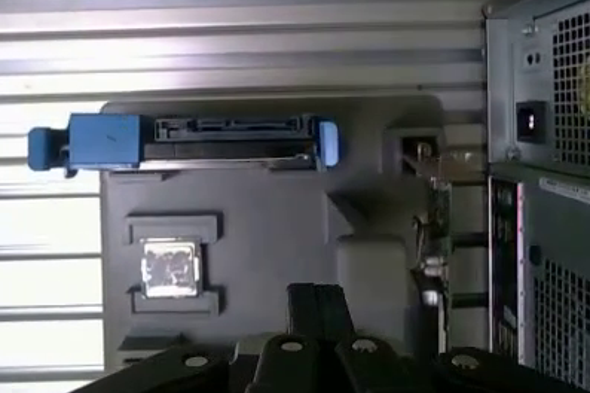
1. How wide does the small silver chip at x=170, y=262 measure in cm? Reply in plain English.
The small silver chip at x=170, y=262: about 3.5 centimeters.
2. In this picture, how far from the camera is the small silver chip at x=170, y=262 in cm? Reply in plain English.
That's 35.5 centimeters.
